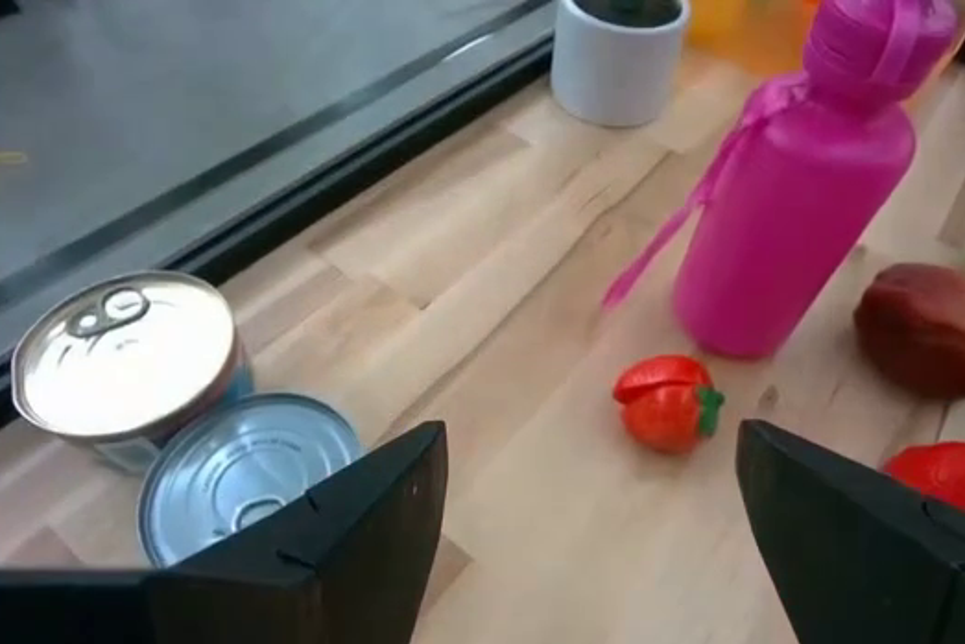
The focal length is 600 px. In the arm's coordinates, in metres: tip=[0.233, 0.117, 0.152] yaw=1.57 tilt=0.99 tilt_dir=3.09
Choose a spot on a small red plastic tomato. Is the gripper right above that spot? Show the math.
Small red plastic tomato: at (665, 401)
Going straight down, the gripper lands at: (535, 629)
Gap right in the picture ≈ 0.055 m
Gap up in the picture ≈ 0.089 m
Picture right, in the arm's axes = (cos(yaw), sin(yaw)) = (cos(1.57), sin(1.57)) = (0.001, 1.000)
Picture up, in the arm's axes = (-sin(yaw), cos(yaw)) = (-1.000, 0.001)
Move = gap right × picture right + gap up × picture up = 0.055 × (0.001, 1.000) + 0.089 × (-1.000, 0.001) = (-0.089, 0.055) m
New position = tip + move = (0.233, 0.117) + (-0.089, 0.055) = (0.144, 0.172) m
Length of the move = √((-0.089)² + 0.055²) = 0.105 m
Lined up (within 0.02 m)? 0.105 ≥ 0.02, so no
